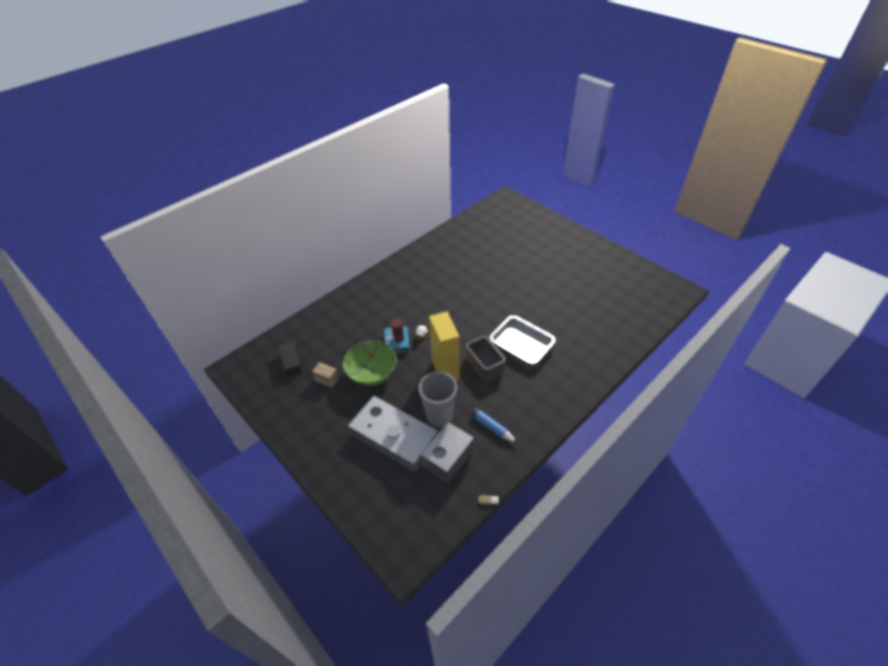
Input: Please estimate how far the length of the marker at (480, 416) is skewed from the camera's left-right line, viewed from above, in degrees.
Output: Approx. 42 deg.
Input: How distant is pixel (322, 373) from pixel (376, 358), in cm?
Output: Approx. 13 centimeters.
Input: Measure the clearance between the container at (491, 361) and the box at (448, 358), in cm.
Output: Approx. 4 centimeters.
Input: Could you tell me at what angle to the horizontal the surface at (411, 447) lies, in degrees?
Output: Approx. 0 deg.
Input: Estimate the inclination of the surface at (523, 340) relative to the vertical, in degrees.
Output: Approx. 90 deg.
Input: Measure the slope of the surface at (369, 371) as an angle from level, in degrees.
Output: Approx. 0 deg.
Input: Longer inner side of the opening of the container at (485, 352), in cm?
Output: Approx. 8 centimeters.
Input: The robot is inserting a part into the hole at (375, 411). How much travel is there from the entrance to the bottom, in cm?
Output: Approx. 2 centimeters.
